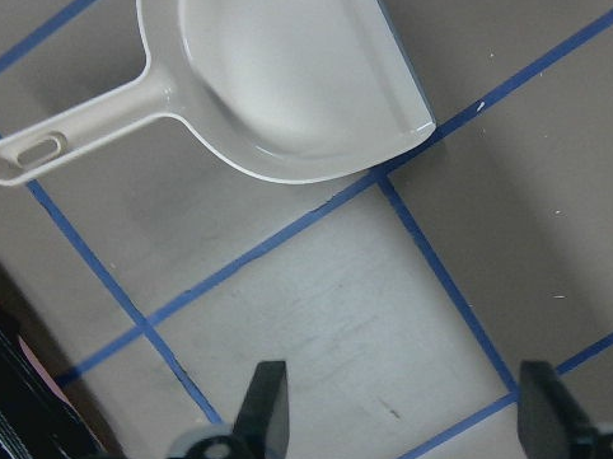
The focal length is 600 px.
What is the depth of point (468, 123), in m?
0.475
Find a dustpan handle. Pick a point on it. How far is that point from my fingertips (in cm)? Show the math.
Where the fingertips would meet: pixel (406, 381), depth ≈ 15.9 cm
Dustpan handle: pixel (52, 143), depth ≈ 39.4 cm
Ahead = object depth - fingertip depth = 39.4 - 15.9 = 23.5 cm
Right of the fingertips ≈ -21.8 cm
Down from the fingertips ≈ -10.1 cm
Straight-line distance = √(ahead² + right² + down²) = √(23.5² + (-21.8)² + (-10.1)²) = 33.6 cm
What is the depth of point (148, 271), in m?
0.496
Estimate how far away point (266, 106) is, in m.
0.464
